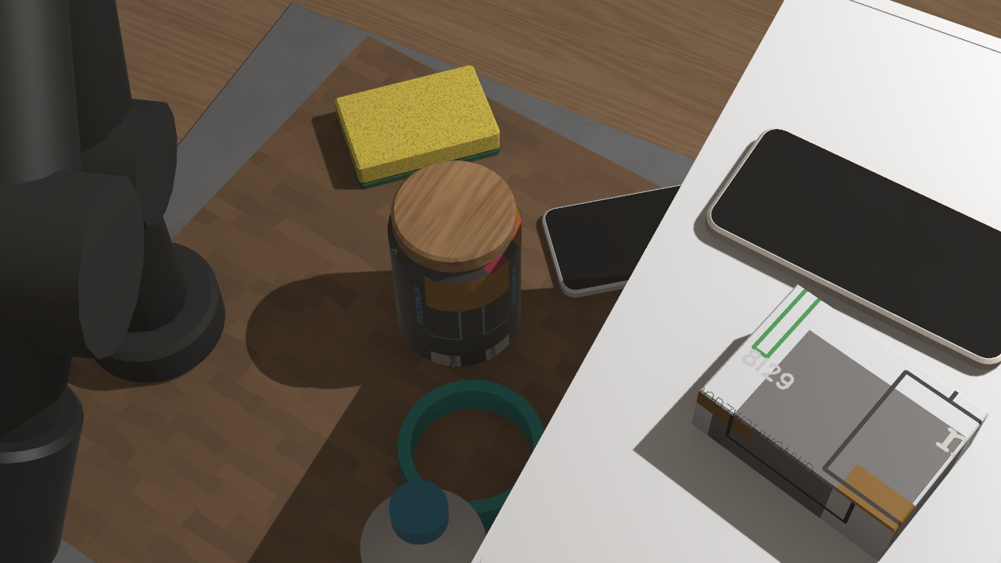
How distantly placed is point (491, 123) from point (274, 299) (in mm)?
199

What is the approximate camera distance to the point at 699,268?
67.2cm

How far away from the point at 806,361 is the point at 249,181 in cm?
55.3

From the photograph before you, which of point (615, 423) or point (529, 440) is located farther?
point (529, 440)

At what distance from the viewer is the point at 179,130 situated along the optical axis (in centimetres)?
211.8

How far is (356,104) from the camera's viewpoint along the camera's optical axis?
3.488 ft

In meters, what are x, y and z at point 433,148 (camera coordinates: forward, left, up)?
(1.042, 0.047, 0.094)

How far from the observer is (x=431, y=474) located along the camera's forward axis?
3.059 feet

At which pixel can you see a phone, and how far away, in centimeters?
(866, 243), 66.9 centimeters

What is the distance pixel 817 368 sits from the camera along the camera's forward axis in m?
0.608

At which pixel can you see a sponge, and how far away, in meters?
[417,125], 1.052 meters

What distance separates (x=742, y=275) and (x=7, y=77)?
0.324 metres

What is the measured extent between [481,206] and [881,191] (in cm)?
27.9

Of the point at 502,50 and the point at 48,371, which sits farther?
the point at 502,50

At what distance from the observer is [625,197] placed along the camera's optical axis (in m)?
1.039

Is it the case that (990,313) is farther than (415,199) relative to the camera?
No

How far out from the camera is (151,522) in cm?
91.6

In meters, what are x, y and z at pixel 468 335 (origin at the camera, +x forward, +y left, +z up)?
(0.935, 0.020, -0.034)

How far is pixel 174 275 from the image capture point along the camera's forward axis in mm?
933
